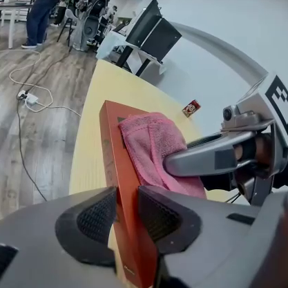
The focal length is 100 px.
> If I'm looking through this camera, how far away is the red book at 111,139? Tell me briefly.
It's about 12 centimeters away.
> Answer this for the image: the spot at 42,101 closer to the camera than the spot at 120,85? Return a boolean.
False
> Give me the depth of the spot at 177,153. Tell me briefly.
Close to 11 centimeters.
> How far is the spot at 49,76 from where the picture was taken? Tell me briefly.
The camera is 83 centimeters from the spot at 49,76.
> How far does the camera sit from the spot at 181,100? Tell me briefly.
It's about 129 centimeters away.
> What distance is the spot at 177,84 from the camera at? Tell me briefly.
The camera is 133 centimeters from the spot at 177,84.
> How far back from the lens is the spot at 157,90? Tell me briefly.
47 centimeters or so.
